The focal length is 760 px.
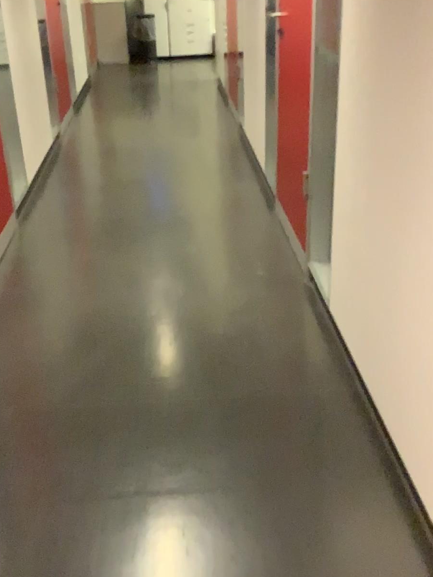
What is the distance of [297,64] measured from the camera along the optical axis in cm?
340

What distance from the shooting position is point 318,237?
3251 mm

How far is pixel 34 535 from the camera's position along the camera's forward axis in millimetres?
1982

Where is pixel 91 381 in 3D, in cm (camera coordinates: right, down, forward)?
(-45, 34, 272)

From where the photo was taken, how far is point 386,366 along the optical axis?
214 centimetres

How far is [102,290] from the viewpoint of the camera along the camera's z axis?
11.3ft

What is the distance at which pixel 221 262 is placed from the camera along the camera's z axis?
12.3ft

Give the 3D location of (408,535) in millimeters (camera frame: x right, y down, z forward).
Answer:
(493, 636, 1944)

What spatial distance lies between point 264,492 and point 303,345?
89 centimetres

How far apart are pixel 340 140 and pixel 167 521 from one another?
1.51 metres

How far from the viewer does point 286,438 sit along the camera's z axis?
7.77ft

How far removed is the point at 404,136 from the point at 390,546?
3.41ft

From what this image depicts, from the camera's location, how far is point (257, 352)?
114 inches

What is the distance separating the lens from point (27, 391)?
2.67 metres

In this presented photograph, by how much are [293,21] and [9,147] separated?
173 cm

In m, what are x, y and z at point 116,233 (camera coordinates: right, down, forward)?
(-0.55, -0.30, 4.18)
